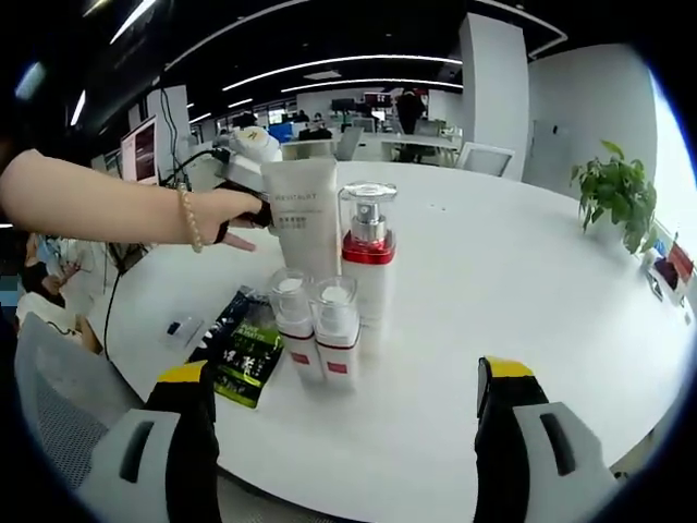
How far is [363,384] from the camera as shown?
203 mm

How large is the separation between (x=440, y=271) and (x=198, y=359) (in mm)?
361

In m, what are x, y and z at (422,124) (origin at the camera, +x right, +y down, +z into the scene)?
(1.294, -2.306, 3.213)

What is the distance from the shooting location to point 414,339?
0.242 metres

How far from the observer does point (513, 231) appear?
1.435 feet

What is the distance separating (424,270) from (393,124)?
4.073 m

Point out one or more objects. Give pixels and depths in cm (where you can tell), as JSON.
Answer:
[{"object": "potted plant", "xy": [620, 196]}, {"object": "white tube", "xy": [300, 219], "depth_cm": 17.2}, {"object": "taller pump bottle", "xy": [369, 266], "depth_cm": 16.3}]

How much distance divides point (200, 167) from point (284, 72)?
3490mm

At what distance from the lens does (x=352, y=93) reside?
4916 mm

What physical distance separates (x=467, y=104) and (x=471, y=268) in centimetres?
291.7

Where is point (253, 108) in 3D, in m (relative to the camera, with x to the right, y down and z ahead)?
(-2.365, -3.982, 4.649)

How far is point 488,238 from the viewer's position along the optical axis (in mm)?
415

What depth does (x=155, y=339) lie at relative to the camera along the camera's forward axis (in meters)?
0.241

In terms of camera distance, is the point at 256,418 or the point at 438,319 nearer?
the point at 256,418

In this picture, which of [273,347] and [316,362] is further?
[273,347]

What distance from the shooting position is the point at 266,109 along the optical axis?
15.637 feet

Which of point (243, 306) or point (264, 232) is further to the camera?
point (264, 232)

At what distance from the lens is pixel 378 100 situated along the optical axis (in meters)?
4.131
